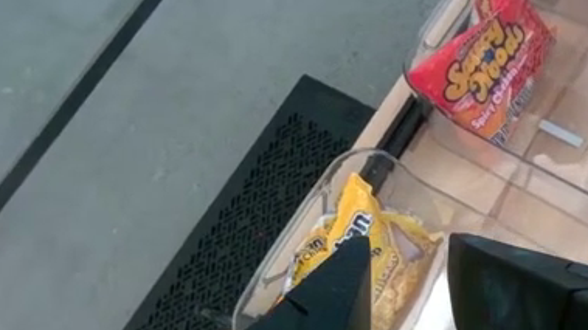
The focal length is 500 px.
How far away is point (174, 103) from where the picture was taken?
164.9 centimetres

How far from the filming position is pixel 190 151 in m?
1.56

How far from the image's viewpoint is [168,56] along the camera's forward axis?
1.73 meters

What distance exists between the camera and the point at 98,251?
60.05 inches

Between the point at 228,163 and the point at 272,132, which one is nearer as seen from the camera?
the point at 272,132

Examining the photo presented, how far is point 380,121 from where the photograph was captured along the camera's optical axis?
1.567 feet

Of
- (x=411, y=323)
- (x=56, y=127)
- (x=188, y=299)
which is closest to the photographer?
(x=411, y=323)

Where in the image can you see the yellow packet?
(388, 270)

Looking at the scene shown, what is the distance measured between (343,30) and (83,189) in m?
0.94

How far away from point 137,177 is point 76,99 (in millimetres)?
407

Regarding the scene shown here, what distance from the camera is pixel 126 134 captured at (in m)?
1.66

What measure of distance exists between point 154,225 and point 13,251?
1.526 feet

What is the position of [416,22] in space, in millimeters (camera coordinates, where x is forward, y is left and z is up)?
(1480, -369, 429)

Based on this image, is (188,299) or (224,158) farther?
(224,158)

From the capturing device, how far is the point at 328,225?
0.36m

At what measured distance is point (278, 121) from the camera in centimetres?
84.5

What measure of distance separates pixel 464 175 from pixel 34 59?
1860 millimetres

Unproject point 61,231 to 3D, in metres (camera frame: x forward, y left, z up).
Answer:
(1.592, 0.686, -0.200)
